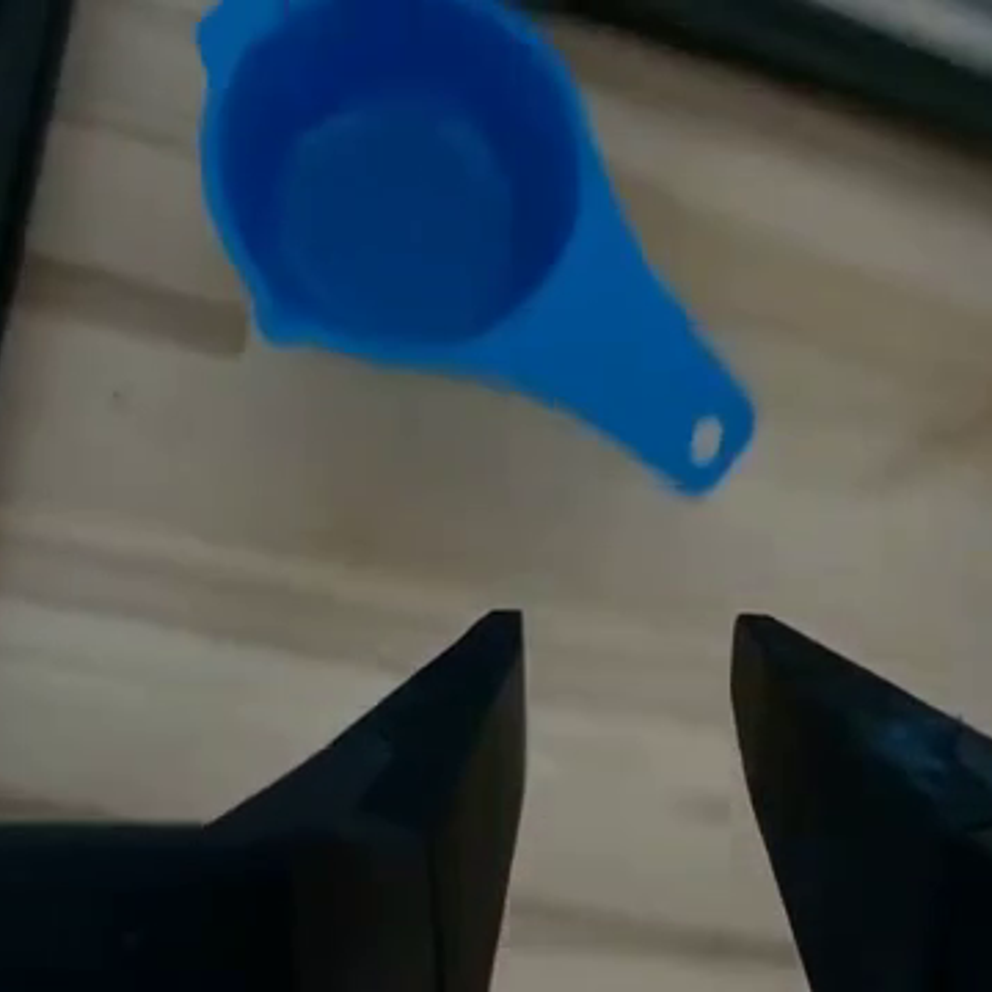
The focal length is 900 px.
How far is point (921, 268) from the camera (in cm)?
25.7
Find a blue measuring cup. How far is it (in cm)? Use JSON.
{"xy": [403, 194], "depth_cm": 22.4}
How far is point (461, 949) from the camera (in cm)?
7.1
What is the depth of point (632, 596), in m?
0.25
